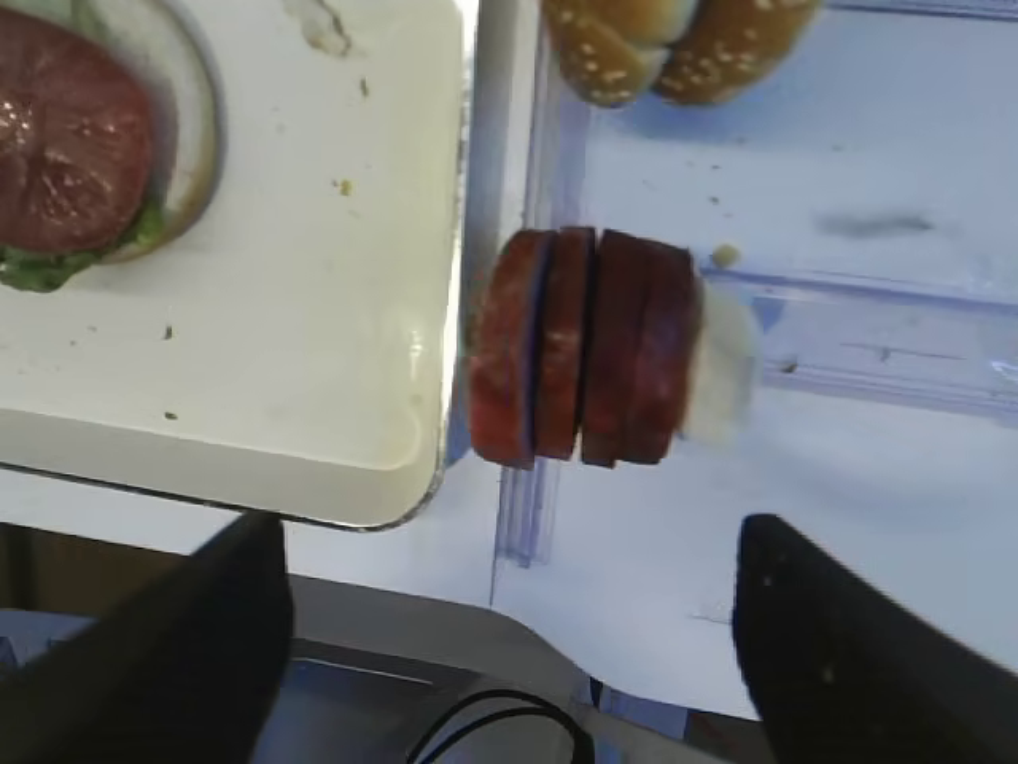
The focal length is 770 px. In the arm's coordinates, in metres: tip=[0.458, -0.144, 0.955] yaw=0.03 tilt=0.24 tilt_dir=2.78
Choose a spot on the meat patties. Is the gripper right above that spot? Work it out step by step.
Meat patties: at (562, 349)
Where the gripper would land: (575, 411)
Offset right in the image: about -0.004 m
Offset up in the image: about 0.016 m
Image right, in the arm's axes = (cos(yaw), sin(yaw)) = (cos(0.03), sin(0.03)) = (1.000, 0.030)
Image up, in the arm's axes = (-sin(yaw), cos(yaw)) = (-0.030, 1.000)
Move = offset right * image right + offset up * image up = -0.004 * (1.000, 0.030) + 0.016 * (-0.030, 1.000) = (-0.004, 0.016) m
New position = tip + move = (0.458, -0.144) + (-0.004, 0.016) = (0.454, -0.128) m
Length of the move = sqrt((-0.004)^2 + 0.016^2) = 0.016 m
Lined up (within 0.02 m)? 0.016 < 0.02, so yes
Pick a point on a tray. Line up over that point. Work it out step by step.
Tray: at (288, 462)
Where the gripper would land: (575, 411)
Offset right in the image: about -0.105 m
Offset up in the image: about -0.047 m
Image right, in the arm's axes = (cos(yaw), sin(yaw)) = (cos(0.03), sin(0.03)) = (1.000, 0.030)
Image up, in the arm's axes = (-sin(yaw), cos(yaw)) = (-0.030, 1.000)
Move = offset right * image right + offset up * image up = -0.105 * (1.000, 0.030) + (-0.047) * (-0.030, 1.000) = (-0.104, -0.050) m
New position = tip + move = (0.458, -0.144) + (-0.104, -0.050) = (0.354, -0.194) m
Length of the move = sqrt((-0.104)^2 + (-0.050)^2) = 0.115 m
Lined up already (within 0.02 m)? 0.115 >= 0.02, so no
